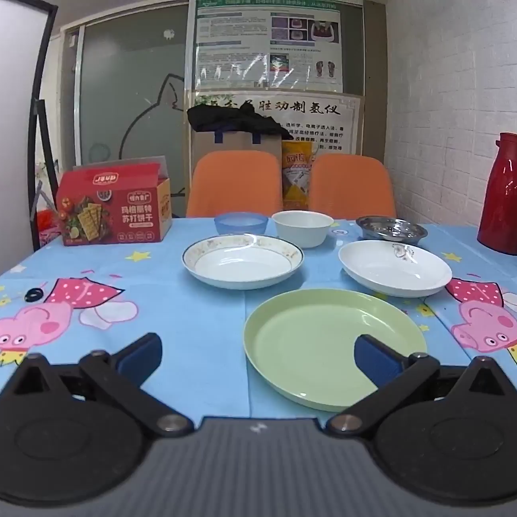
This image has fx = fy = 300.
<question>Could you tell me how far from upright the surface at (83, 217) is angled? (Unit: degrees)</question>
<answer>1°</answer>
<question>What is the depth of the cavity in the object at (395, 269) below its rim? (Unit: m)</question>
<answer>0.027 metres</answer>
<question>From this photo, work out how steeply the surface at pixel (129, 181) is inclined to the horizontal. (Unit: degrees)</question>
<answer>47°</answer>
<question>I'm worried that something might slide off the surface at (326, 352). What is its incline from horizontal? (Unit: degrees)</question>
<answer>0°</answer>
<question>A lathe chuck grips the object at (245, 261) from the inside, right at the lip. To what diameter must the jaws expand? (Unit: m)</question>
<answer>0.162 metres</answer>
